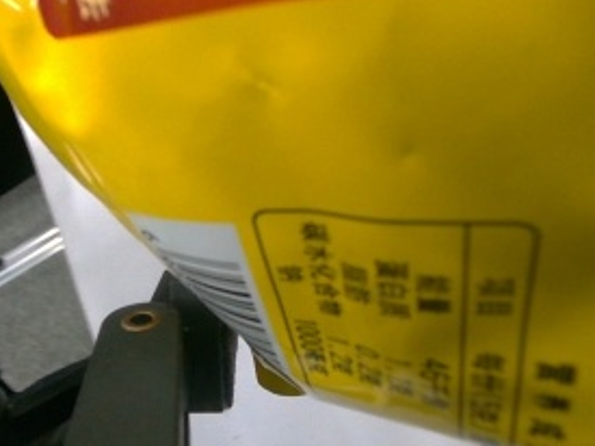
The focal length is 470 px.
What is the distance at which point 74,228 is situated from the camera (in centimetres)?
24.9

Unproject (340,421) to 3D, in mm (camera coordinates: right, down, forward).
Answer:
(15, 69, 164)

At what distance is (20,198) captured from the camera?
124.7 cm

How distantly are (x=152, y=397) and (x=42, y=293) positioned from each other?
121.4 centimetres

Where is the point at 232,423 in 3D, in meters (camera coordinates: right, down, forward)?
(-0.024, 0.074, 0.172)

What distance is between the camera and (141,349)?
0.244ft

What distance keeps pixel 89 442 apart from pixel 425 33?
0.188ft

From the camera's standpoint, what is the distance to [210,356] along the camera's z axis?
0.085m

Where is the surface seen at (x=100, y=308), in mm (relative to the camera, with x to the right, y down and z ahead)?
(-92, 40, 215)

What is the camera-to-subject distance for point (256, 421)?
0.170 metres

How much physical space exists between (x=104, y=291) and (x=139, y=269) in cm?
1.9

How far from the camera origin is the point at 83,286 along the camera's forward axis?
0.738 ft

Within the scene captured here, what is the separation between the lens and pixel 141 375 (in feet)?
0.224

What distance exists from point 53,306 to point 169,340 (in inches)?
45.84

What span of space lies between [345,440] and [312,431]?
0.038ft

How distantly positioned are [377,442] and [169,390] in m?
0.114

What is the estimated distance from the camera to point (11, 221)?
1.207m

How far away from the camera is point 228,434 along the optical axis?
17.0cm
